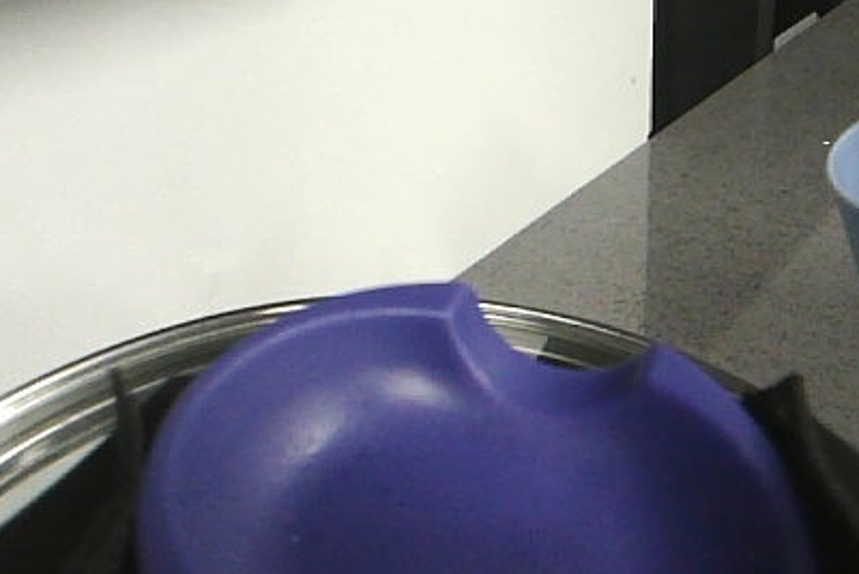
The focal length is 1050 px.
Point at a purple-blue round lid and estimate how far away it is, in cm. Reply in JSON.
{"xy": [404, 517], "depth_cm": 9.4}
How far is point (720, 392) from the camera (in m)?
0.099
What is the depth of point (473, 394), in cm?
10.4
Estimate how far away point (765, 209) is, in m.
0.802
